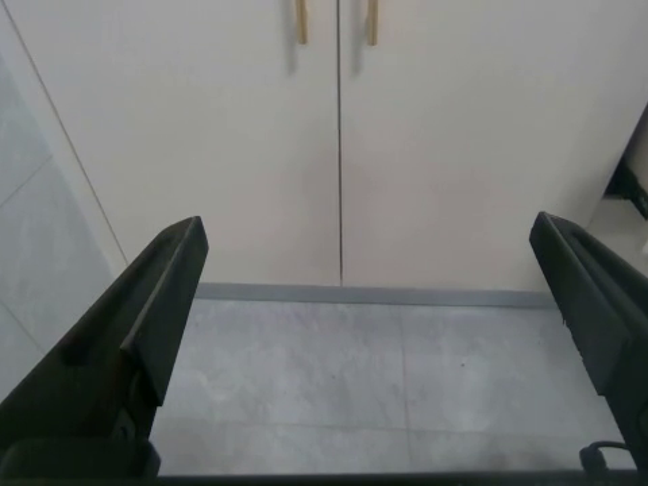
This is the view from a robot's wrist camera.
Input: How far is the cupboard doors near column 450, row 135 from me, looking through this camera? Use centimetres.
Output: Approximately 63.1cm.
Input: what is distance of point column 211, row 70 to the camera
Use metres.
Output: Approximately 0.588m.
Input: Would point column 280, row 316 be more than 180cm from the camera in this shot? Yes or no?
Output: No.
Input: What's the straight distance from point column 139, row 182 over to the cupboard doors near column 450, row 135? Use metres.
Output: Approximately 0.493m.
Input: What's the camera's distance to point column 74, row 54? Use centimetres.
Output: Approximately 58.3cm.
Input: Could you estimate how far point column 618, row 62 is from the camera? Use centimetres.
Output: Approximately 54.3cm.
